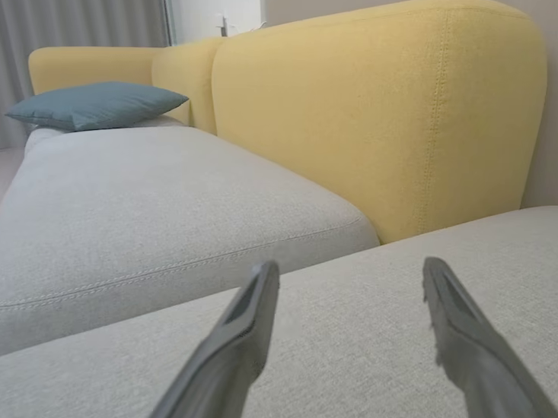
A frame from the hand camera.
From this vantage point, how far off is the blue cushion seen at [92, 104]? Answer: The blue cushion seen at [92, 104] is at a depth of 1.467 m.
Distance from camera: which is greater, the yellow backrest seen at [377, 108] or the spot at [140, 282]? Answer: Between the yellow backrest seen at [377, 108] and the spot at [140, 282], the object deeper in the scene is the yellow backrest seen at [377, 108].
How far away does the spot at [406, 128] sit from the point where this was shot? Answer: The range from the camera to the spot at [406, 128] is 0.574 m.
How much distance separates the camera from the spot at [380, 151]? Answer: Looking through the camera, the spot at [380, 151] is about 0.631 m away.
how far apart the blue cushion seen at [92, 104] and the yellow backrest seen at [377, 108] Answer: As the crow flies, the blue cushion seen at [92, 104] to the yellow backrest seen at [377, 108] is 1.188 m.
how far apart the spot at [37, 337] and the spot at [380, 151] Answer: As the crow flies, the spot at [37, 337] to the spot at [380, 151] is 0.528 m.
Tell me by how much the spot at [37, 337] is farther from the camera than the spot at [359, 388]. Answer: The distance from the camera to the spot at [37, 337] exceeds that to the spot at [359, 388] by 0.214 m.
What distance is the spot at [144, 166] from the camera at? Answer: The distance from the camera to the spot at [144, 166] is 0.821 m.
